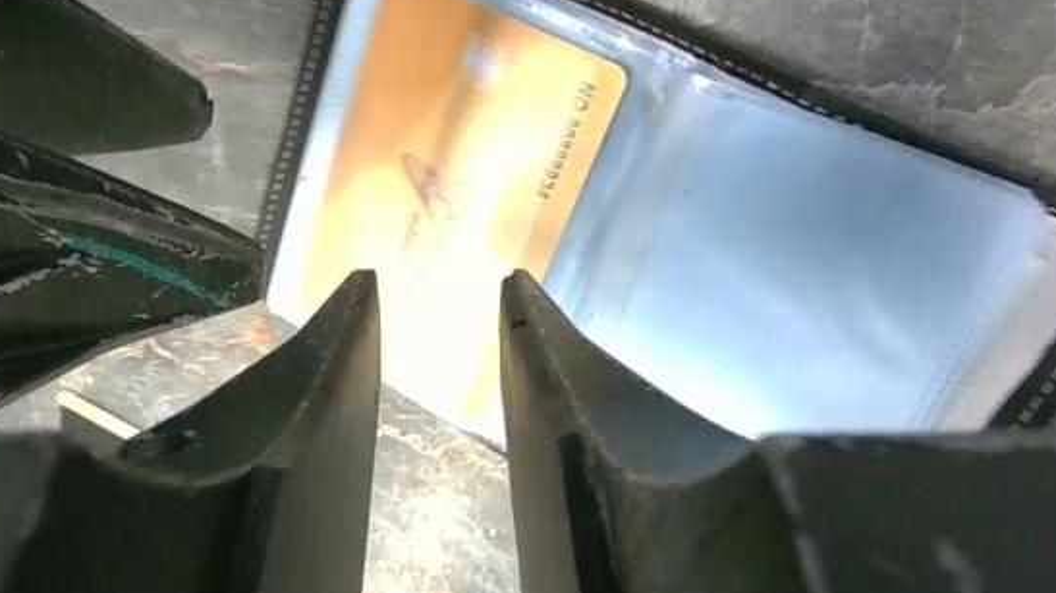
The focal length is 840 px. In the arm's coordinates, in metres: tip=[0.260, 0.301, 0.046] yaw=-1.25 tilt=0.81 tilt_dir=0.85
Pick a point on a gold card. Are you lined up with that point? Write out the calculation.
Gold card: pixel (483, 103)
Going straight down, the gripper lands at: (499, 249)
Gap right in the picture ≈ -0.004 m
Gap up in the picture ≈ 0.030 m
Picture right, in the arm's axes = (cos(yaw), sin(yaw)) = (cos(-1.25), sin(-1.25)) = (0.315, -0.949)
Picture up, in the arm's axes = (-sin(yaw), cos(yaw)) = (0.949, 0.315)
Move = gap right × picture right + gap up × picture up = -0.004 × (0.315, -0.949) + 0.030 × (0.949, 0.315) = (0.027, 0.013) m
Goal = tip + move = (0.260, 0.301) + (0.027, 0.013) = (0.287, 0.314) m
Length of the move = √(0.027² + 0.013²) = 0.030 m
Lined up (within 0.02 m)? 0.030 ≥ 0.02, so no
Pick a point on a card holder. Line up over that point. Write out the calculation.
Card holder: pixel (840, 281)
Going straight down, the gripper lands at: (499, 249)
Gap right in the picture ≈ 0.063 m
Gap up in the picture ≈ 0.003 m
Picture right, in the arm's axes = (cos(yaw), sin(yaw)) = (cos(-1.25), sin(-1.25)) = (0.315, -0.949)
Picture up, in the arm's axes = (-sin(yaw), cos(yaw)) = (0.949, 0.315)
Move = gap right × picture right + gap up × picture up = 0.063 × (0.315, -0.949) + 0.003 × (0.949, 0.315) = (0.023, -0.059) m
Goal = tip + move = (0.260, 0.301) + (0.023, -0.059) = (0.283, 0.242) m
Length of the move = √(0.023² + (-0.059)²) = 0.063 m
Lined up already (within 0.02 m)? 0.063 ≥ 0.02, so no
